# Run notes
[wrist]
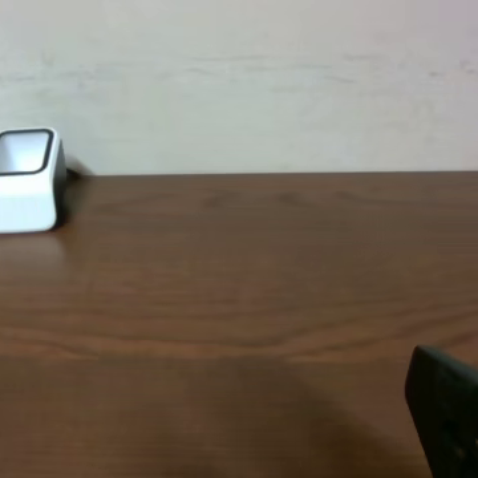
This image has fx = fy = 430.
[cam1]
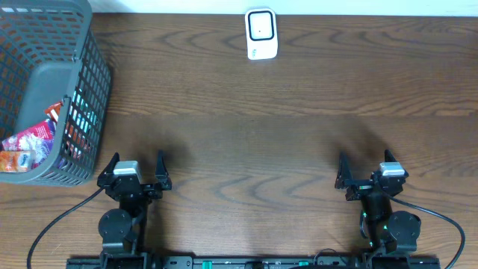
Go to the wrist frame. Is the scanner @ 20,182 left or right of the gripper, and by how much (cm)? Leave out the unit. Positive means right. -17
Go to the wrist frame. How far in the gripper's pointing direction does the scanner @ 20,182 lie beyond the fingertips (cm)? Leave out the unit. 37
